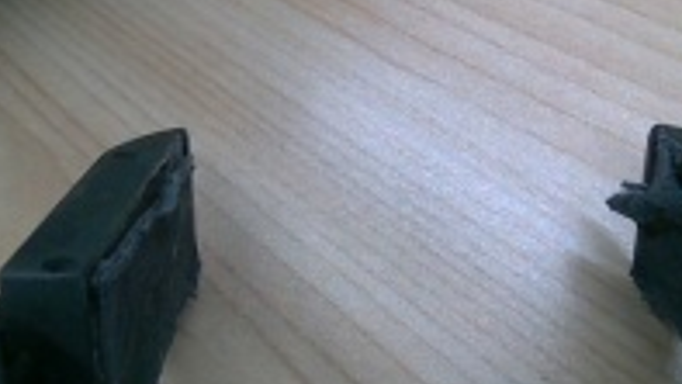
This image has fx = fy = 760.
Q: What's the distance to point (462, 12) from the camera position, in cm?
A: 12.8 centimetres
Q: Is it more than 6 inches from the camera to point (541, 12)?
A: no
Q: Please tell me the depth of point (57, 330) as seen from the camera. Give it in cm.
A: 6.3 centimetres
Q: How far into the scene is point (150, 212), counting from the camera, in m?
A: 0.076 metres
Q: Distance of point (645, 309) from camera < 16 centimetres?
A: yes
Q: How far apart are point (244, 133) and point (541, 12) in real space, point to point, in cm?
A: 5.5 centimetres
